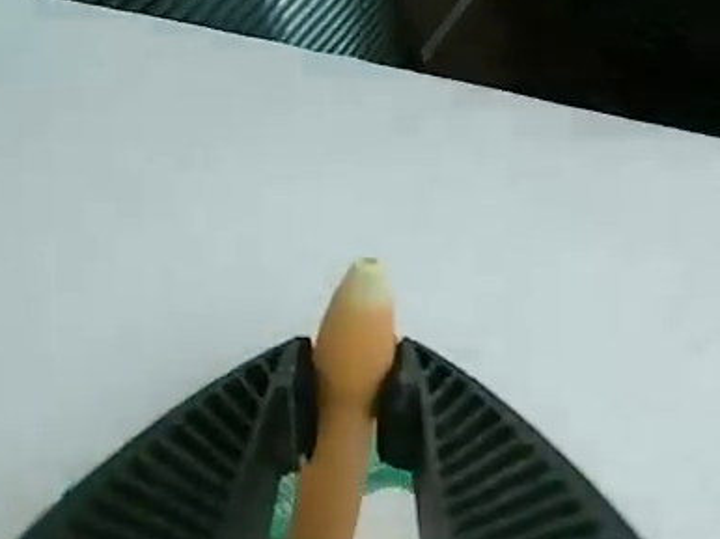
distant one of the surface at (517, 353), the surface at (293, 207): The surface at (293, 207)
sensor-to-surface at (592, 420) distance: 37 cm
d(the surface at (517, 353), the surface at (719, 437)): 9 cm
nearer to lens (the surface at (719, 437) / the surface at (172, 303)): The surface at (719, 437)
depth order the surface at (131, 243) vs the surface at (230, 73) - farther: The surface at (230, 73)
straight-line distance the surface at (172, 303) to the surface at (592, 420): 22 cm
